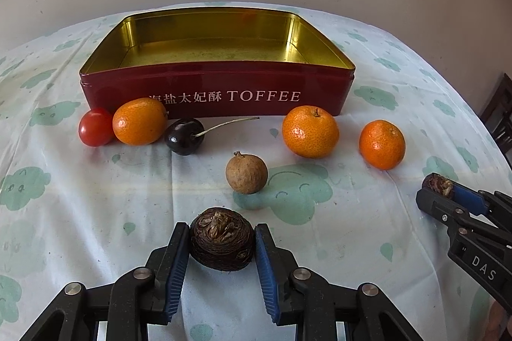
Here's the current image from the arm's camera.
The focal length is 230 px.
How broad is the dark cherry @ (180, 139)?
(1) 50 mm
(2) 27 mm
(2) 27 mm
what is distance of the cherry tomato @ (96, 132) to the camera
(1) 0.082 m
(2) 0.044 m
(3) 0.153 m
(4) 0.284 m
(3) 0.153 m
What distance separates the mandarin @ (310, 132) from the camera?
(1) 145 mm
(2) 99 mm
(1) 145 mm
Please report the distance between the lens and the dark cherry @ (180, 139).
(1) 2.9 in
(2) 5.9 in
(2) 5.9 in
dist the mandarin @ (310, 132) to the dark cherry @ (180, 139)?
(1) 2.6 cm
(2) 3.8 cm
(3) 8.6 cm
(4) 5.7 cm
(3) 8.6 cm
